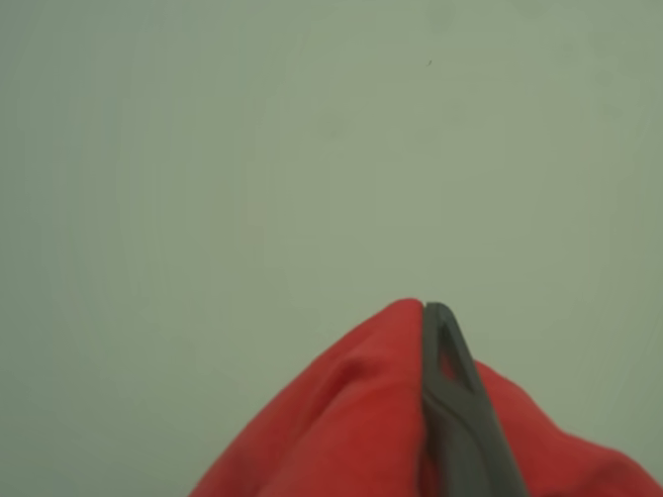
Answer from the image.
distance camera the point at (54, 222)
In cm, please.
54.7
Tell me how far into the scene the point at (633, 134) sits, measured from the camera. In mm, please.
567
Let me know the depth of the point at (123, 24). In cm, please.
53.1
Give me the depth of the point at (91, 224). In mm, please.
549
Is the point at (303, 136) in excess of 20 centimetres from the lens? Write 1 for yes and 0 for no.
1
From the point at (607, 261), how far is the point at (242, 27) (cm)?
49.2
